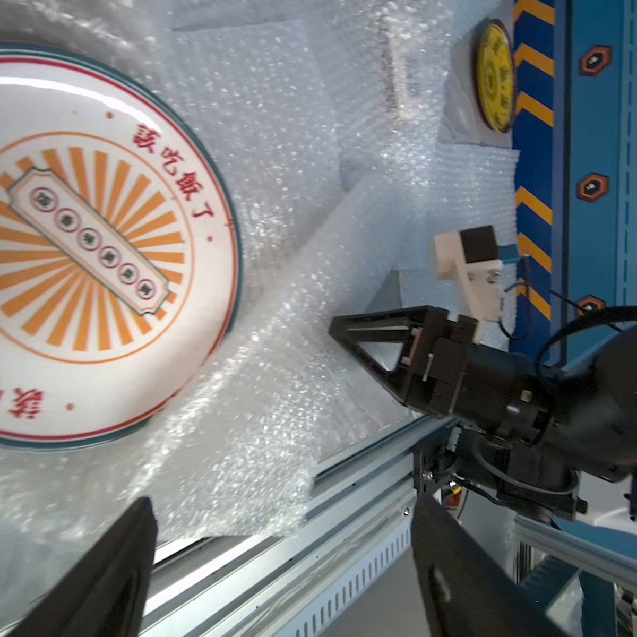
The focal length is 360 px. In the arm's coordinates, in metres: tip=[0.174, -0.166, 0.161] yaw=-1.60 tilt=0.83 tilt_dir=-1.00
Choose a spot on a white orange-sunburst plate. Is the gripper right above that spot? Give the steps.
White orange-sunburst plate: at (31, 317)
Going straight down, the gripper lands at: (115, 401)
Offset right in the image ≈ -0.038 m
Offset up in the image ≈ 0.046 m
Image right, in the arm's axes = (cos(yaw), sin(yaw)) = (cos(-1.60), sin(-1.60)) = (-0.029, -1.000)
Image up, in the arm's axes = (-sin(yaw), cos(yaw)) = (1.000, -0.029)
Move = offset right * image right + offset up * image up = -0.038 * (-0.029, -1.000) + 0.046 * (1.000, -0.029) = (0.047, 0.037) m
Target = tip + move = (0.174, -0.166) + (0.047, 0.037) = (0.221, -0.129) m
Distance to move = sqrt(0.047^2 + 0.037^2) = 0.060 m
Lined up (within 0.02 m)? 0.060 >= 0.02, so no
